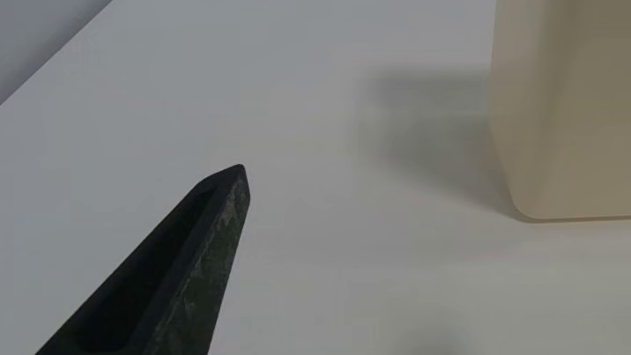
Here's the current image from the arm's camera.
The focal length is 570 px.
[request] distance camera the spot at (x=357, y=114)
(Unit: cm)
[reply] Approx. 32.7 cm
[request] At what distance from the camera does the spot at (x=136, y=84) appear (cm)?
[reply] Approx. 37.3 cm
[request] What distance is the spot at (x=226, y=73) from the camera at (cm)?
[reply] Approx. 37.5 cm
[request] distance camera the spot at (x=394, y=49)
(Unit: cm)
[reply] Approx. 38.4 cm
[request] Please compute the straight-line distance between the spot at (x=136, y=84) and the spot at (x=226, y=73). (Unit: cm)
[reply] Approx. 5.5 cm
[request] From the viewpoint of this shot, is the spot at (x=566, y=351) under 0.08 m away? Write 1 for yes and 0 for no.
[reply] 0
